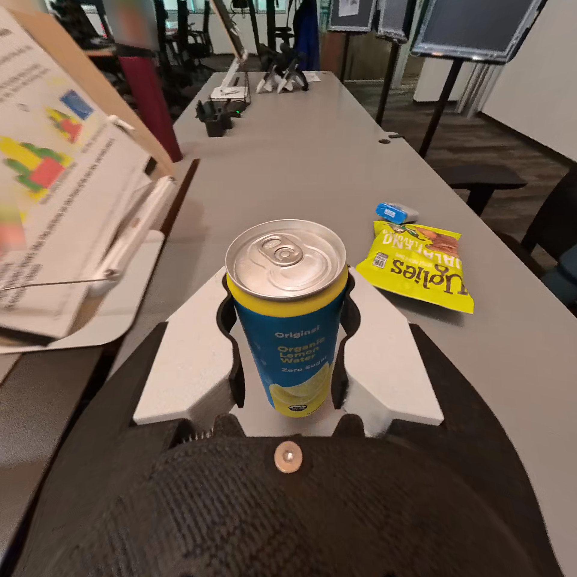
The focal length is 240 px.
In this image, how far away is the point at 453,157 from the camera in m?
2.407

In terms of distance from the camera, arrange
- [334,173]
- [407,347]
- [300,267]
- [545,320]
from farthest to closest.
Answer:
[334,173] → [545,320] → [300,267] → [407,347]

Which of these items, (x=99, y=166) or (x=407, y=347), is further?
(x=99, y=166)

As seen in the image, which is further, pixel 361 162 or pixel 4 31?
pixel 361 162

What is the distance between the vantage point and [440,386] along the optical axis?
0.223 feet

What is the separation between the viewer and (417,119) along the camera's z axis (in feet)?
10.305

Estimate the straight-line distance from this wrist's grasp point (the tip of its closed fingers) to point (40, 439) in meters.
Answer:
0.297

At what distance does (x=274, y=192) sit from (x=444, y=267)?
36.5 centimetres

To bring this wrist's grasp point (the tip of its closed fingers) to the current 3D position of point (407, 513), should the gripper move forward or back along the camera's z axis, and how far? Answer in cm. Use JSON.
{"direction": "back", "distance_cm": 11.0}

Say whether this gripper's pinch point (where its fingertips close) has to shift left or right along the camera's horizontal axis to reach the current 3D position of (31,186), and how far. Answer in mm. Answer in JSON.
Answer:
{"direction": "left", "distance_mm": 218}

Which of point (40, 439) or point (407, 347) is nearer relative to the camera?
point (407, 347)

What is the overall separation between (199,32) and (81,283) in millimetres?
5915

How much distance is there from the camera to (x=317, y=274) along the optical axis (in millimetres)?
104

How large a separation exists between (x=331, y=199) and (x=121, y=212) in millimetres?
379

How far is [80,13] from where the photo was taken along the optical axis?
7.597 ft

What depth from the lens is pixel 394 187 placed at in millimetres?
539

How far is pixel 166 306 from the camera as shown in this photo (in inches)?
13.09

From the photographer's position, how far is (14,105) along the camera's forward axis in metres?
0.214

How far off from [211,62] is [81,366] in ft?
21.304

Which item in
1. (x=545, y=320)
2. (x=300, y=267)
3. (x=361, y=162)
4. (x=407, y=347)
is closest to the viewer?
(x=407, y=347)

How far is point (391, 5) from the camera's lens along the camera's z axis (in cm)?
75.0

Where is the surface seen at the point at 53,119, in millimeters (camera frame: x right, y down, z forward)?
(-233, -167, 240)

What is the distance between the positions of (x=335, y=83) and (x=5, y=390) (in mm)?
1693

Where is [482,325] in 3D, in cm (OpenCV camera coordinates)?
(24.8, 4.7, 30.9)

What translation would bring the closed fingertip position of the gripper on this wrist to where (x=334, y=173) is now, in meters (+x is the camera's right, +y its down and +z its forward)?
(0.112, -0.264, 0.433)

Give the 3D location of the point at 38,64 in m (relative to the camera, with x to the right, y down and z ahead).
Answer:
(-0.253, -0.227, 0.245)

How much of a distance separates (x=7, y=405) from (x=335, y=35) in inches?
179.99
